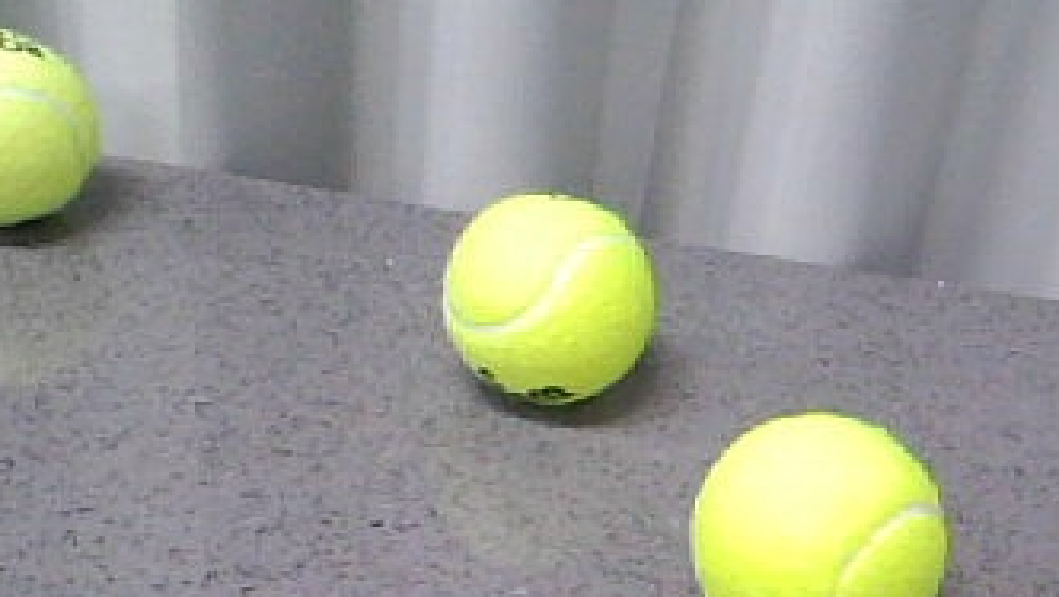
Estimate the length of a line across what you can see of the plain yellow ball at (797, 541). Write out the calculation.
Actual size ≈ 6.4 cm
Endpoints: (693, 541), (945, 541)
Size in pixels = 945 - 693 = 252 px
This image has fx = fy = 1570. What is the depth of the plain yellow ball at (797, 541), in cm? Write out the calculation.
Distance from the camera = focal length · actual size / size in pixels = 1570 · 6.4 / 252 = 39.9 cm
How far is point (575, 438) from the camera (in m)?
0.498
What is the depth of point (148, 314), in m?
0.524
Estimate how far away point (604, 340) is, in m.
0.485
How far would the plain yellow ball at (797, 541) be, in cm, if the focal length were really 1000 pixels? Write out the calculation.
Distance from the camera = focal length · actual size / size in pixels = 1000 · 6.4 / 252 = 25.4 cm
